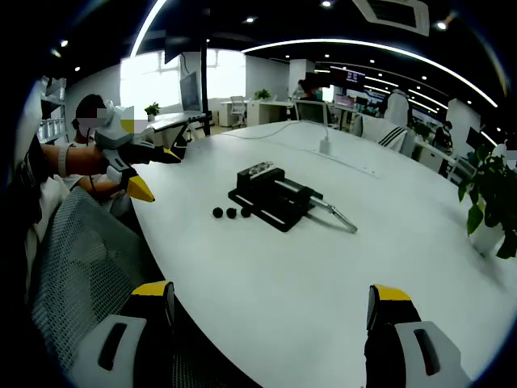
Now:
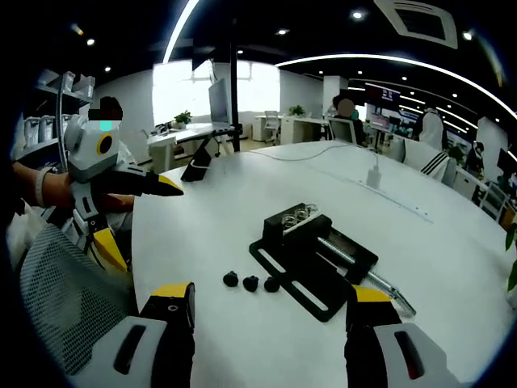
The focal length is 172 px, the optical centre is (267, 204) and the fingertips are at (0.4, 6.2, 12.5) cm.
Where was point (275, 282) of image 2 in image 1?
[248, 211]
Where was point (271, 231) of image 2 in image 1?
[243, 179]
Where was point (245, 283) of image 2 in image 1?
[227, 213]
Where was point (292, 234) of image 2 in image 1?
[257, 179]
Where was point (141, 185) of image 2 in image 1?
[148, 155]
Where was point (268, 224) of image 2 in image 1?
[240, 175]
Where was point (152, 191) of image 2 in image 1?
[158, 160]
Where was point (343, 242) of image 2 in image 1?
[294, 184]
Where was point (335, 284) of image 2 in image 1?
[290, 208]
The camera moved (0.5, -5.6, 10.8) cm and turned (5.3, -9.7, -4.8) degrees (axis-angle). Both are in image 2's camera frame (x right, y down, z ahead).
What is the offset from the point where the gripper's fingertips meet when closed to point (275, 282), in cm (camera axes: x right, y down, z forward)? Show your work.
Match in image 1: (248, 211)
Lens distortion: too large to triangulate
Depth by eye ≈ 18.7 cm
Right of the camera ≈ 0.9 cm
Down from the camera ≈ 9.1 cm
Offset = (right, down, depth) - fingertips = (0.9, 9.1, 18.7) - (0.4, 6.2, 12.5) = (0.5, 2.9, 6.2) cm
Would closing now pinch that exact spot? no
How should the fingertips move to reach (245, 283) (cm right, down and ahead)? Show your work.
Match in image 1: (227, 213)
Lens distortion: too large to triangulate
Depth by eye ≈ 18.7 cm
Right of the camera ≈ -2.6 cm
Down from the camera ≈ 9.3 cm
Offset = (right, down, depth) - fingertips = (-2.6, 9.3, 18.7) - (0.4, 6.2, 12.5) = (-3.0, 3.1, 6.2) cm
Would closing now pinch that exact spot? no
